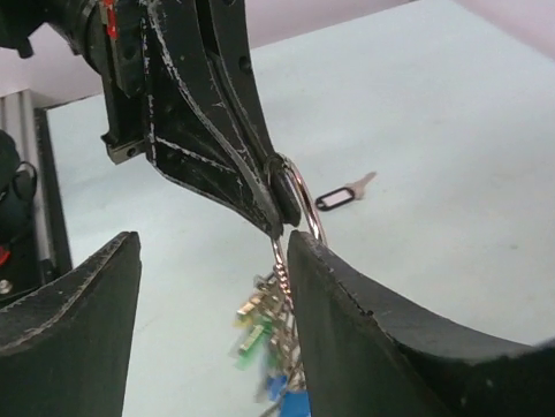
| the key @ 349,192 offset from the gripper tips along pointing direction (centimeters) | 26.9 |
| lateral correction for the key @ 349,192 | right |
